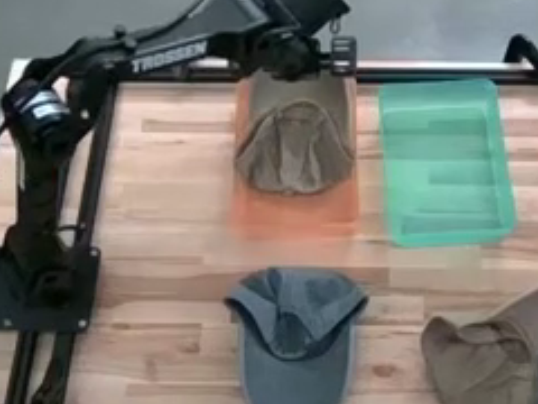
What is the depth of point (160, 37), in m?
0.768
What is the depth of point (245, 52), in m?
0.833
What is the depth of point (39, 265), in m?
0.903
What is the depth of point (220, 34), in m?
0.796
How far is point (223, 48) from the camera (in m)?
0.812
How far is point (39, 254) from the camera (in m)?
0.896
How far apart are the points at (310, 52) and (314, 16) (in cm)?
11.9
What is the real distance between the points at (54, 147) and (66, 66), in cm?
8.7
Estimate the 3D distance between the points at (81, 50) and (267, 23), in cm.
20.6
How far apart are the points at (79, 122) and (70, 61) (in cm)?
6.7
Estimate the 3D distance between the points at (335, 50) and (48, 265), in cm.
47.1
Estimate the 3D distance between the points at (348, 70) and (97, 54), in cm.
36.0
